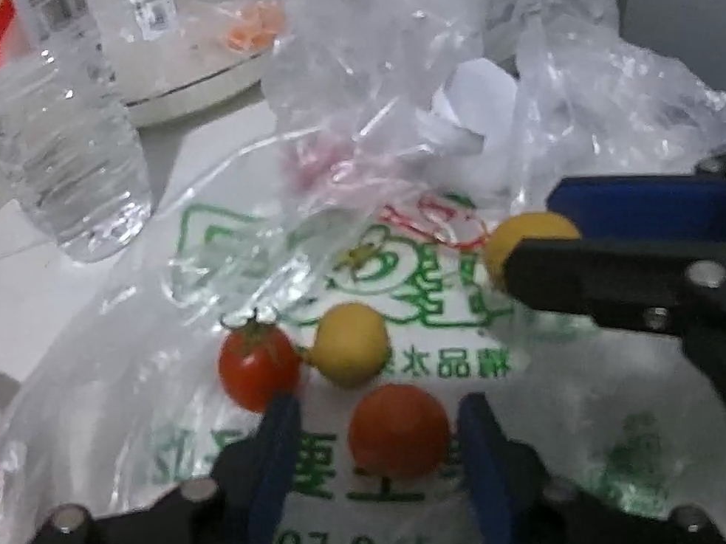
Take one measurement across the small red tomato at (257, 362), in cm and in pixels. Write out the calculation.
Actual size ≈ 2.4 cm
Edge pixels: (222, 385), (290, 342)
Size in the image = √((290 - 222)² + (385 - 342)²) = 80 px
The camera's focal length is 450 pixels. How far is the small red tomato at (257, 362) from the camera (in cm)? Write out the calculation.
Depth = focal length × actual size / size in the image = 450 × 2.4 / 80 = 13.5 cm
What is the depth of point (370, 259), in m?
0.18
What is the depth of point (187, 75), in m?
0.23
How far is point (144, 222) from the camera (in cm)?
20.6
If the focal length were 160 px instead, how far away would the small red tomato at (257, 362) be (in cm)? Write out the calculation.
Depth = focal length × actual size / size in the image = 160 × 2.4 / 80 = 4.8 cm
